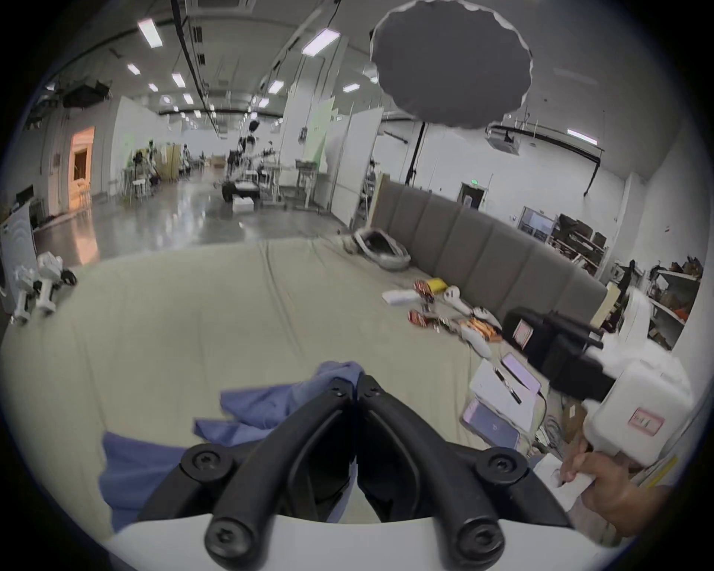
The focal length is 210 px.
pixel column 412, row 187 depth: 32.8 inches
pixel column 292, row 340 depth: 17.5 inches
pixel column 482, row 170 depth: 190.9 inches
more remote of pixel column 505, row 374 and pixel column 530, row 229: pixel column 530, row 229
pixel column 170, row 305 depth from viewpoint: 16.0 inches
